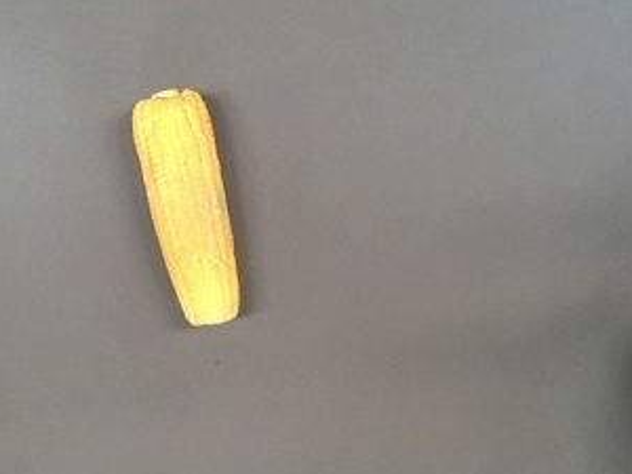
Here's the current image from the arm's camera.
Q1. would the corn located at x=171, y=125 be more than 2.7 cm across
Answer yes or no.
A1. yes

